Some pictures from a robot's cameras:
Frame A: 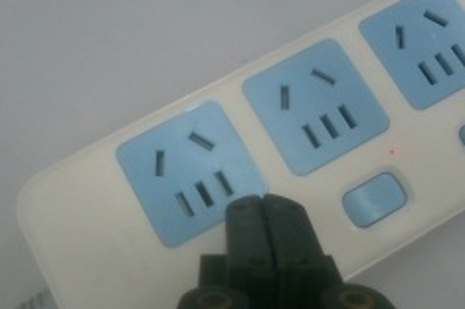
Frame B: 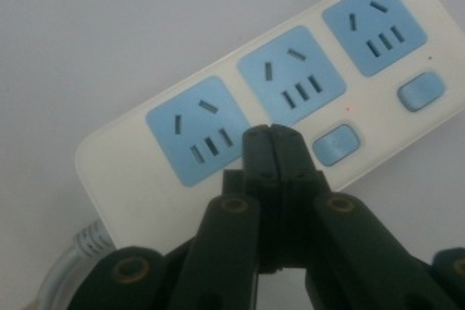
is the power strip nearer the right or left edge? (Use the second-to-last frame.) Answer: Right.
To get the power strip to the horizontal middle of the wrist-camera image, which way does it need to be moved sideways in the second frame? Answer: Left.
